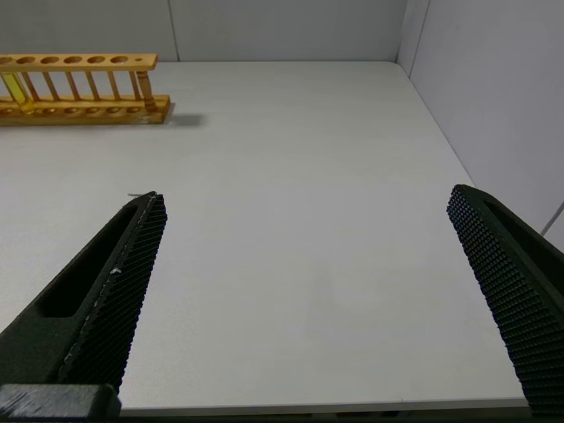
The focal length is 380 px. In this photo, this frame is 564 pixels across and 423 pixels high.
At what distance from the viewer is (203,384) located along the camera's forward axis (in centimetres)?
25.4

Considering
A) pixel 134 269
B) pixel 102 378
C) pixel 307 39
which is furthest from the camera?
pixel 307 39

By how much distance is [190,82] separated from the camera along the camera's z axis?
0.698 meters

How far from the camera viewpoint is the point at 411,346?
0.991 feet

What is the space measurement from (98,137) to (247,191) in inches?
9.48

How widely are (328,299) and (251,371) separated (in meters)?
0.097

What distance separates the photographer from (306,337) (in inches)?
11.67

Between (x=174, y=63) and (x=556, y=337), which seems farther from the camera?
(x=174, y=63)

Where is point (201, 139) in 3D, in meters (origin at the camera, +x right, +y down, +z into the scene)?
(-0.113, -0.101, 0.541)

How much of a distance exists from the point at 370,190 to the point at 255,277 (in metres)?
0.202

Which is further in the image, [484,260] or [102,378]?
[484,260]

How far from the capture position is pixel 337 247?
15.29 inches

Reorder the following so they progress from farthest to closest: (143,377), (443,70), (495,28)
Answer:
(443,70) → (495,28) → (143,377)

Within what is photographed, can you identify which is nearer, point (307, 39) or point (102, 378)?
point (102, 378)

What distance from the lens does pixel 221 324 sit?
29.4cm

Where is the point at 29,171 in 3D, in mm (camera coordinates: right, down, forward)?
(-297, -47, 443)

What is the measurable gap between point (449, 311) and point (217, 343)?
203mm

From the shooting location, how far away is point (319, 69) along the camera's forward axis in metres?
0.772

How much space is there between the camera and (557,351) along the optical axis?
7.5 centimetres

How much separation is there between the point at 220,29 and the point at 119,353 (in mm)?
755

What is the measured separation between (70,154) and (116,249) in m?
0.462

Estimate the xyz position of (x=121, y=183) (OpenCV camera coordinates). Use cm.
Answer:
(-18.7, -3.2, 44.3)

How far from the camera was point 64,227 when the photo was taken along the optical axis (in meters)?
0.367
